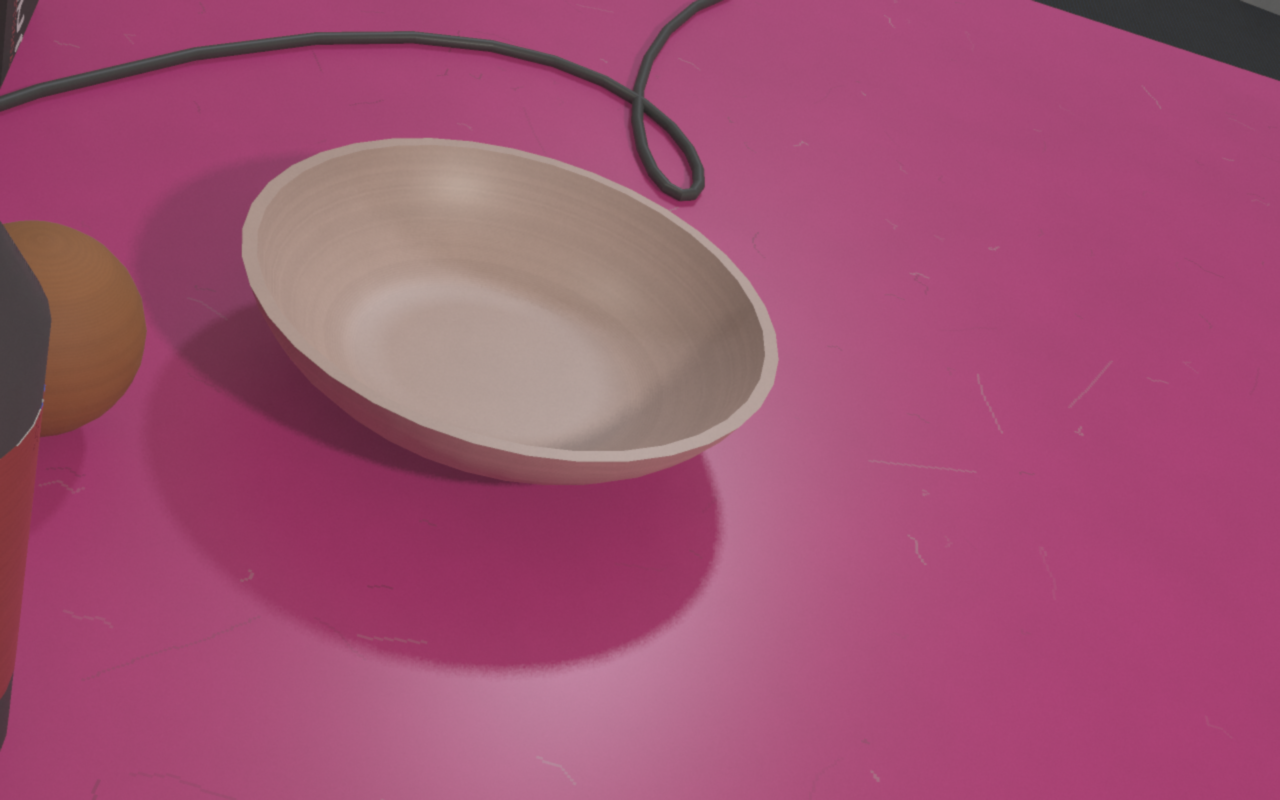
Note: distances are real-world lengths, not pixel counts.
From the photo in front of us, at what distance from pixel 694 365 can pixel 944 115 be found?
221mm

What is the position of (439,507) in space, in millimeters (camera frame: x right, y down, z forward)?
(-40, 21, 341)

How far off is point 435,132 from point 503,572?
169 millimetres

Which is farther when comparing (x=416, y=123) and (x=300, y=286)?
(x=416, y=123)

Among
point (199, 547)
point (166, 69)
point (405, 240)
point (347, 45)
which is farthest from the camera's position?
point (347, 45)

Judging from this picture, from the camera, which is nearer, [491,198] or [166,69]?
[491,198]

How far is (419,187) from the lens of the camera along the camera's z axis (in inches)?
15.72

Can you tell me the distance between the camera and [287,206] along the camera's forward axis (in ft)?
1.21

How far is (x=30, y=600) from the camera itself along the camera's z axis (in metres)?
0.29

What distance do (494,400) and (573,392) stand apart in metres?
0.02

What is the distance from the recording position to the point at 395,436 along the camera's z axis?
325 mm

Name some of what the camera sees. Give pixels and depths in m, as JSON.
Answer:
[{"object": "bowl", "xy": [506, 310], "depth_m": 0.395}]

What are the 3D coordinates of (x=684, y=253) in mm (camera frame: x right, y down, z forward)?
(10, -34, 401)

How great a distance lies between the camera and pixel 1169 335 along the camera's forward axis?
0.49 m

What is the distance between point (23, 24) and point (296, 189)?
11.4cm

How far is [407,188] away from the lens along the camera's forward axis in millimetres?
398

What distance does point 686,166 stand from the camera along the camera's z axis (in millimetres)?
487

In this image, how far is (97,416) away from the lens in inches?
12.50
